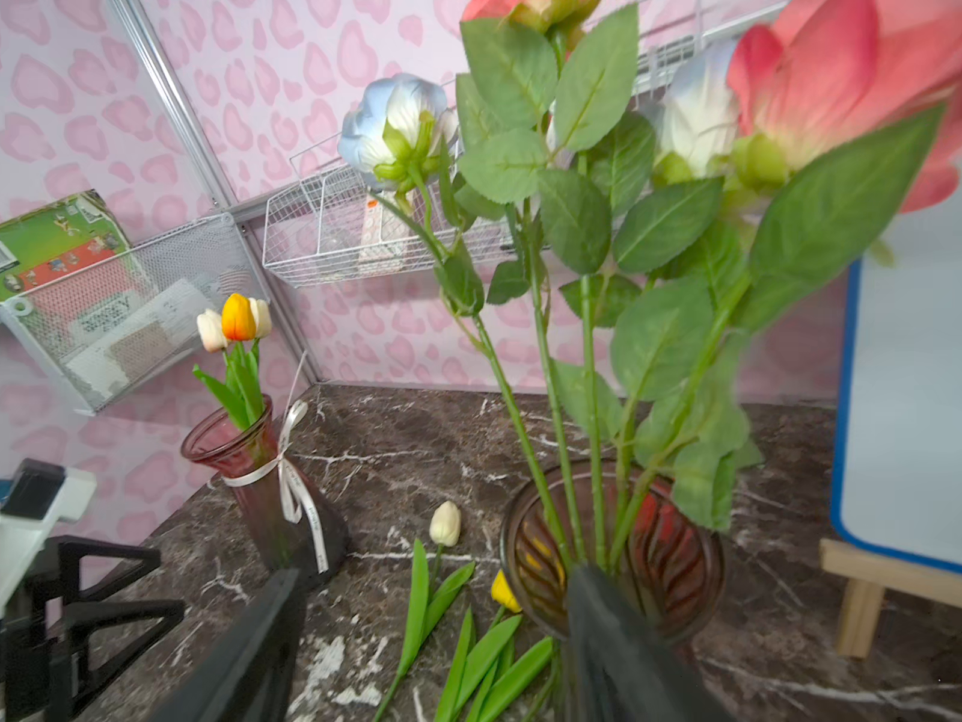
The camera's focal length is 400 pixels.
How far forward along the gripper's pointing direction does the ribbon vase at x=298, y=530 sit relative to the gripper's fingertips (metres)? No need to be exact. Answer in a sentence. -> The along-axis distance from the fingertips to the ribbon vase at x=298, y=530 works out to 0.27 metres.
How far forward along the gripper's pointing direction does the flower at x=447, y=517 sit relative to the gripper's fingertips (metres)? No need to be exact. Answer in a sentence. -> The along-axis distance from the fingertips to the flower at x=447, y=517 works out to 0.29 metres.
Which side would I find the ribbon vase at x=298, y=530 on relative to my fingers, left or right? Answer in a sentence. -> Relative to the gripper, the ribbon vase at x=298, y=530 is on the left.
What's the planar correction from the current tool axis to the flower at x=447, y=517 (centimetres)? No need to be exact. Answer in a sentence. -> To center the flower at x=447, y=517 on the tool axis, the gripper moves 2 centimetres to the right and 28 centimetres down.
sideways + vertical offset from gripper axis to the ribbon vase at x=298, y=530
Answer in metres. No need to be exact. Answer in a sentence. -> To line the gripper up with the ribbon vase at x=298, y=530 in its own frame, it should move 0.15 metres to the left and 0.28 metres down.
